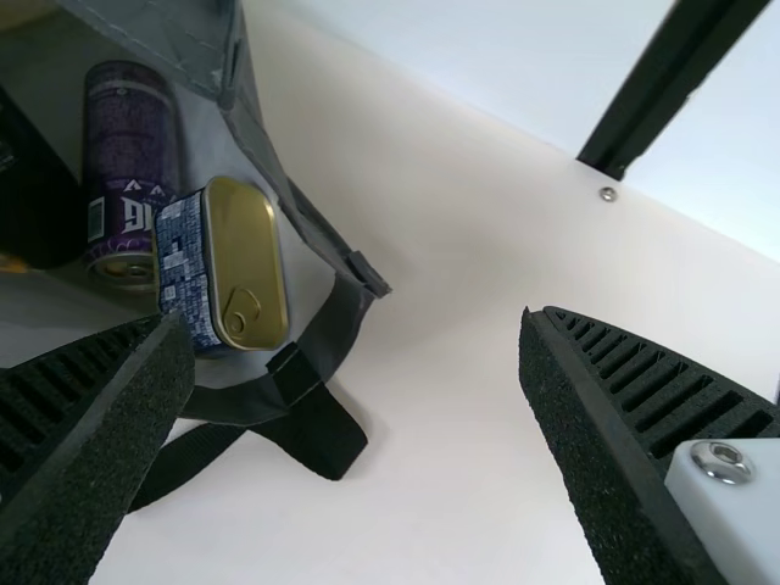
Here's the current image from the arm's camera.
Could you check if the purple can seen at (131, 171) is to the left or right of the gold-lidded tin seen at (251, 263) in this image?
left
Vertically in the frame, which direction is the gold-lidded tin seen at (251, 263) from the purple can seen at (131, 171): down or up?
down
